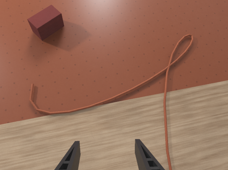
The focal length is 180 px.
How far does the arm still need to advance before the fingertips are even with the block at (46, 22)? About 14.8 centimeters.
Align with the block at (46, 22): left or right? Left.
